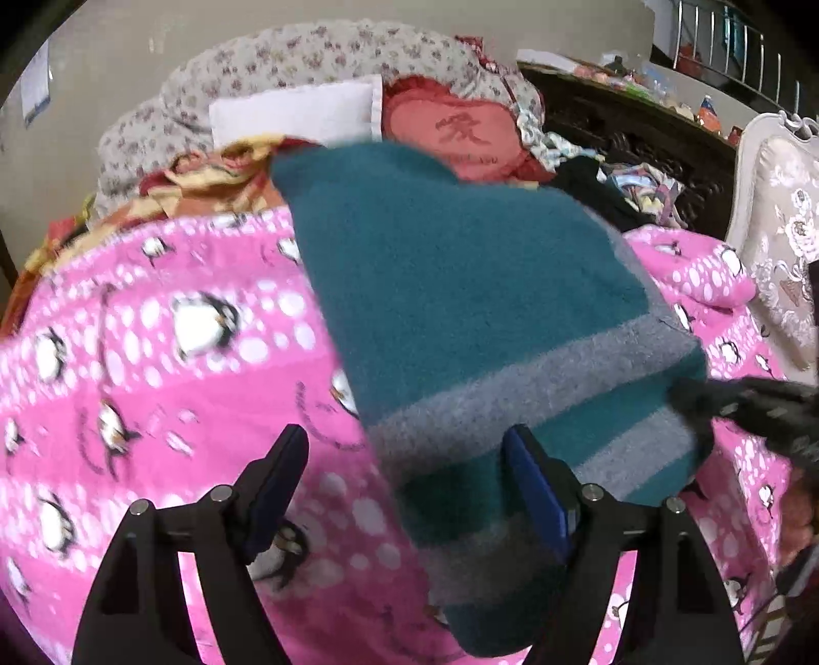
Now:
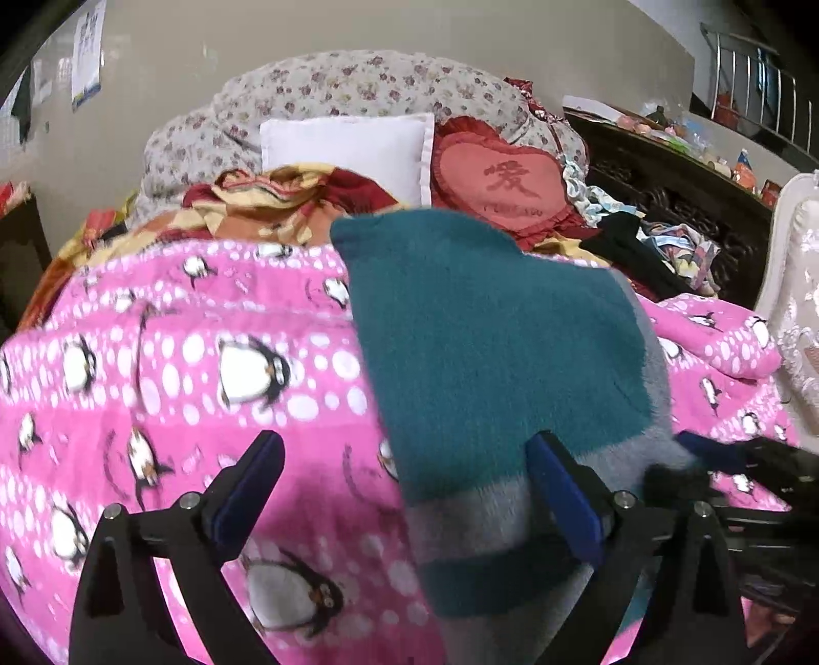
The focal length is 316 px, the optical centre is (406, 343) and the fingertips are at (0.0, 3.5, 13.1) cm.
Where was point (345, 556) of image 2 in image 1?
[306, 497]
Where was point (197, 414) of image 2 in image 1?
[158, 375]
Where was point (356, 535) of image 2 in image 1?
[315, 474]
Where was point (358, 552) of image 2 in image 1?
[320, 492]
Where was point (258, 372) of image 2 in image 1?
[209, 323]
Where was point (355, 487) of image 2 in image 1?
[311, 425]
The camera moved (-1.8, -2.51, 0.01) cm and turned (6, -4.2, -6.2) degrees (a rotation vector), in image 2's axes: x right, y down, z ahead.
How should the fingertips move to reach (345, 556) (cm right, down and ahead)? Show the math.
Match in image 1: (306, 497)
Lens distortion: too large to triangulate
Estimated depth ≈ 14.1 cm
Right of the camera ≈ -3.3 cm
Down from the camera ≈ 11.6 cm
From the fingertips = (right, down, depth) - fingertips = (-3.3, 11.6, 14.1) - (0.0, 3.5, 13.1) = (-3.3, 8.1, 1.0) cm
Between the fingers? no
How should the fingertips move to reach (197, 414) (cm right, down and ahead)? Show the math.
Match in image 1: (158, 375)
Lens distortion: too large to triangulate
Estimated depth ≈ 16.9 cm
Right of the camera ≈ -13.6 cm
Down from the camera ≈ 4.6 cm
From the fingertips = (right, down, depth) - fingertips = (-13.6, 4.6, 16.9) - (0.0, 3.5, 13.1) = (-13.6, 1.1, 3.8) cm
Between the fingers? no
